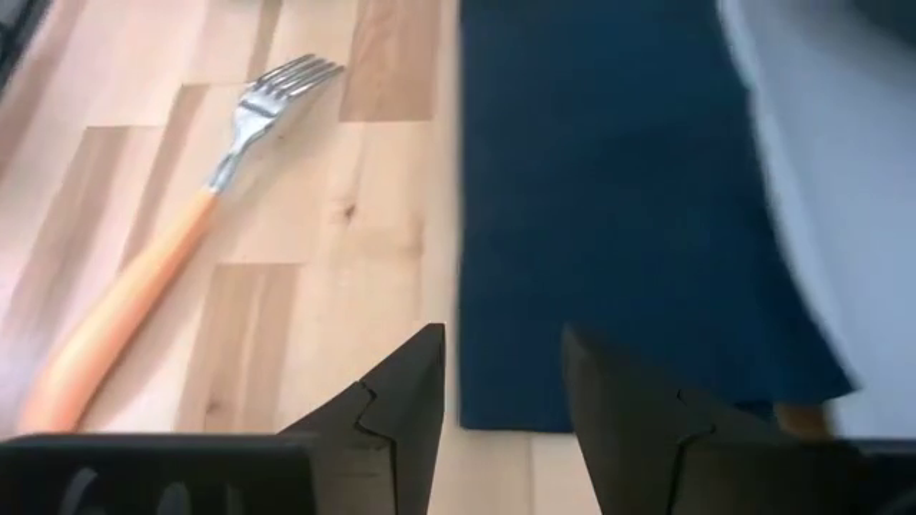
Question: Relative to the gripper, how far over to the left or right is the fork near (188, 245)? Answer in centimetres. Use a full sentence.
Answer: I need to move sideways to line up with the fork near (188, 245), and the move is 12.6 cm to the left.

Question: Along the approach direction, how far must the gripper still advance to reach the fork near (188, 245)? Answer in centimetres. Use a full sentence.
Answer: The forward offset of the fork near (188, 245) from the gripper's fingertips along the tool axis is 9.1 cm.

